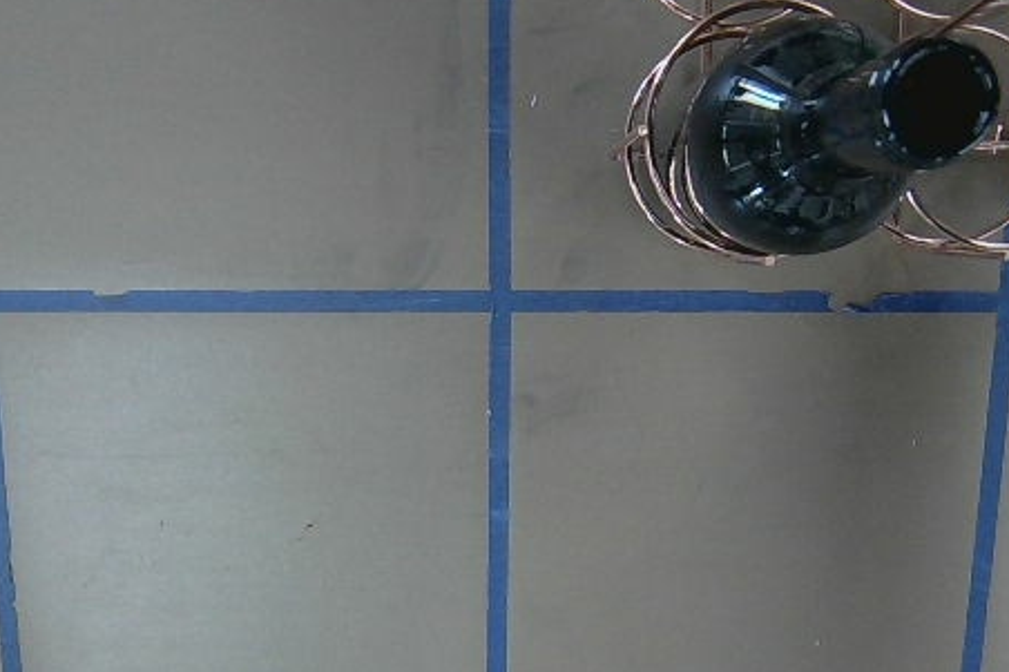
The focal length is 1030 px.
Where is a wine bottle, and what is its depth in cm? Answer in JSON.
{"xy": [813, 128], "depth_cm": 27.3}
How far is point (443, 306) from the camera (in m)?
0.48
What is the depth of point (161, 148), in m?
0.47
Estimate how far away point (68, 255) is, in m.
0.48
